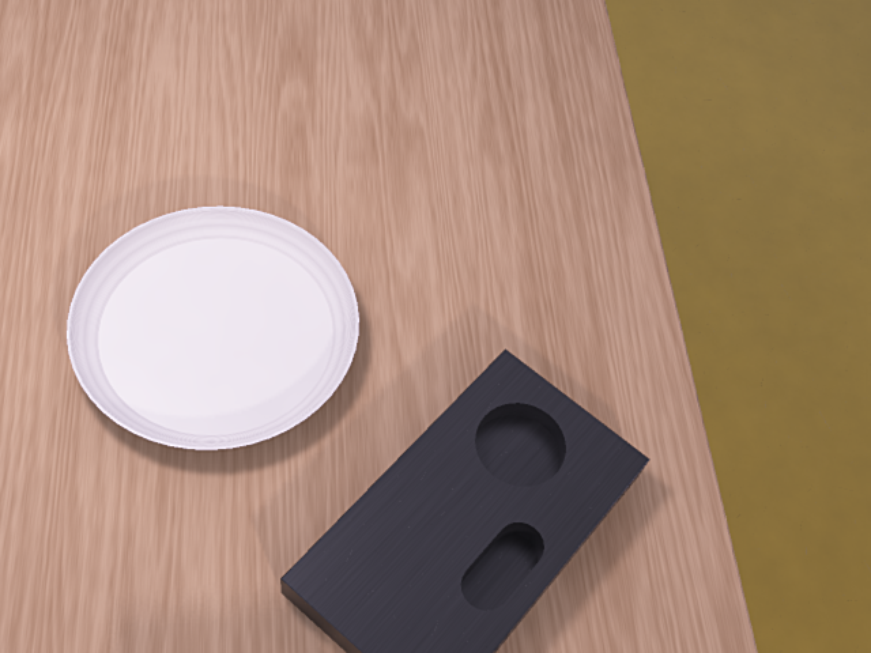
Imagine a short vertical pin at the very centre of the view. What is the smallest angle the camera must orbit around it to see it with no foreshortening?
around 58°
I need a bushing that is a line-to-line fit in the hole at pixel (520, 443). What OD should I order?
around 5.4 cm
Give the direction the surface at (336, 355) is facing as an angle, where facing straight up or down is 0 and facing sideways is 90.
around 37°
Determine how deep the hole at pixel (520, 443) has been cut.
around 1.6 cm
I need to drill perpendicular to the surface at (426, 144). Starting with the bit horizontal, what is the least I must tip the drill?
around 90°
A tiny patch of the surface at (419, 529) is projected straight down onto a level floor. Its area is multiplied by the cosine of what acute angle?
around 0°
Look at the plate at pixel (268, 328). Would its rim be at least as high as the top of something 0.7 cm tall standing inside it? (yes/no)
yes
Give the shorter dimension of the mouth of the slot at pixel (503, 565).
around 2.6 cm
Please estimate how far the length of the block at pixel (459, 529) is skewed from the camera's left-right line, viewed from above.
around 50°
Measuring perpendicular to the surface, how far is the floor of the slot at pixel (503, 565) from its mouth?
around 1.9 cm
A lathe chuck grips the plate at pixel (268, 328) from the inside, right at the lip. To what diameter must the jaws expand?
around 17.1 cm
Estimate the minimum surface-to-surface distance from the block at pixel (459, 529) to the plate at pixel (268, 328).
around 5.7 cm
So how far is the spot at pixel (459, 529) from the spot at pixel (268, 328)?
around 17.9 cm
